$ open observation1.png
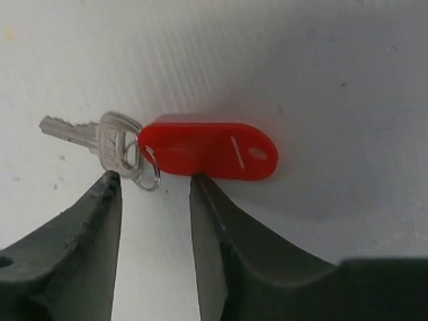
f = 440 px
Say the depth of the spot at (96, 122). ~16.5 centimetres
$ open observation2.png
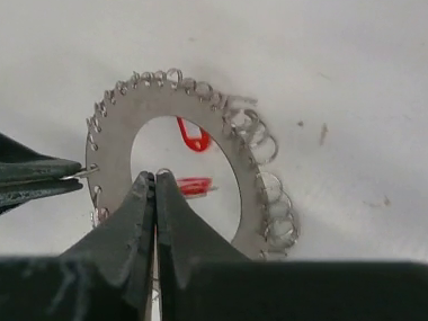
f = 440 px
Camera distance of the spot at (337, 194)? ~29.3 centimetres
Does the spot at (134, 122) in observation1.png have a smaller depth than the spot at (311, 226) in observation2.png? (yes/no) yes
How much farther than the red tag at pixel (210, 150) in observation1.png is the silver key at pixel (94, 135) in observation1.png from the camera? ~2.9 centimetres
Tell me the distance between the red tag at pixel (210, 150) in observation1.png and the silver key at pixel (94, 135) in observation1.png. ~5.4 centimetres
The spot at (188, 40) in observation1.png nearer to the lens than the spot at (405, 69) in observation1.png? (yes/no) no
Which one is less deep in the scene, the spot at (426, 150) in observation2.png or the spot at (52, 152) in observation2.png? the spot at (426, 150) in observation2.png
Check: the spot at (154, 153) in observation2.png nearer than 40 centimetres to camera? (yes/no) yes
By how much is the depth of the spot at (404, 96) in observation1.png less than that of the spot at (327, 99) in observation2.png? 18.8 centimetres
